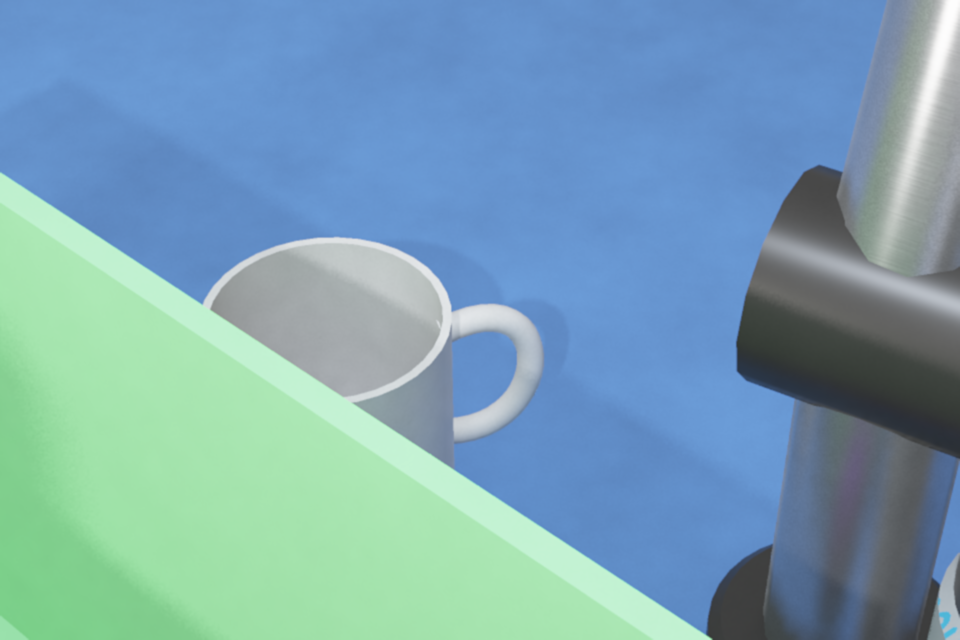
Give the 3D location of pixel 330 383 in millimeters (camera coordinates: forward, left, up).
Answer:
(726, 58, -25)

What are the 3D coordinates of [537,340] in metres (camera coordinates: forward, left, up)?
(0.683, -0.021, -0.007)

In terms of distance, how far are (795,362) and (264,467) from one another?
0.493 feet

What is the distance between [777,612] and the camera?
0.601m

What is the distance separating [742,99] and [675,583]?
0.307 meters

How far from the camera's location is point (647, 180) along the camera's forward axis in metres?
0.856

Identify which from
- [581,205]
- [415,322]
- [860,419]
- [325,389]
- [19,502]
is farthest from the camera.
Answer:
[581,205]

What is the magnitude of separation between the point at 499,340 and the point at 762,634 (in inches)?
8.02

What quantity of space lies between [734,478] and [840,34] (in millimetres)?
318

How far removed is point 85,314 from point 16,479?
11.6cm

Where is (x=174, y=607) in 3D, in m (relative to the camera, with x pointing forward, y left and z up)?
(0.549, 0.089, -0.084)

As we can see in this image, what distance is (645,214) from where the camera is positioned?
83.8 cm

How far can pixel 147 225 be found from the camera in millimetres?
833

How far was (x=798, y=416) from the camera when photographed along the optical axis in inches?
21.63

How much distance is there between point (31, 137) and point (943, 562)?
46.2 cm

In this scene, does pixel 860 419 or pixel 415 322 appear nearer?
pixel 860 419

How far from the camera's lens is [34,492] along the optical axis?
1.902 ft

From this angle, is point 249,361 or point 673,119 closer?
point 249,361

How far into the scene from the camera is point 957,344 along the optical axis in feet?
1.608

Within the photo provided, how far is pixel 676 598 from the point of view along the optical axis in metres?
0.673

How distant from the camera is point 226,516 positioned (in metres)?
0.492

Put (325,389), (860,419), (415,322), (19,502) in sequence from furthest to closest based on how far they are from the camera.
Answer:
(415,322) > (19,502) > (860,419) > (325,389)
